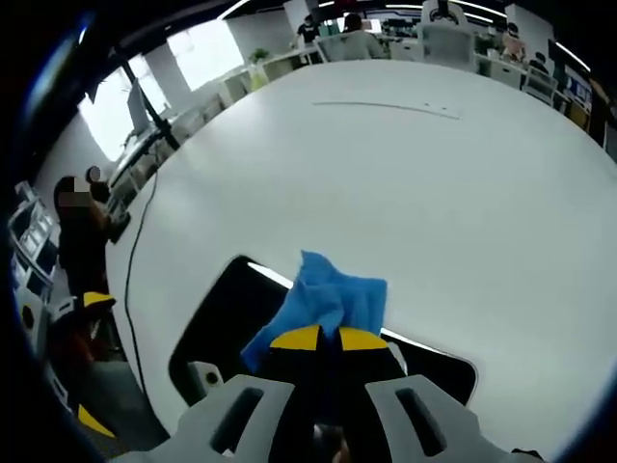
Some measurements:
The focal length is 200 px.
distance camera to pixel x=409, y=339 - 11 cm
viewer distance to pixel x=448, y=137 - 22 cm
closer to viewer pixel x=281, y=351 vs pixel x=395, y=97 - Pixel x=281, y=351
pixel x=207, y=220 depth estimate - 24 cm
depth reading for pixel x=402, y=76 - 41 cm
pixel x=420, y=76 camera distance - 40 cm
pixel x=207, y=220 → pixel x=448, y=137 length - 35 cm
